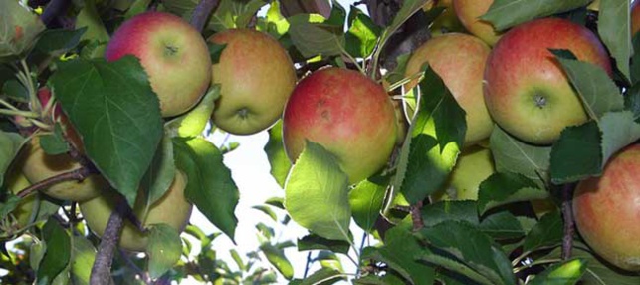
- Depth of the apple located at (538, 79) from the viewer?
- 82 centimetres
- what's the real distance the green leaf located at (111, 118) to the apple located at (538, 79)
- 27 centimetres
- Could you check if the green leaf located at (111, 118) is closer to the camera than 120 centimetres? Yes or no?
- Yes
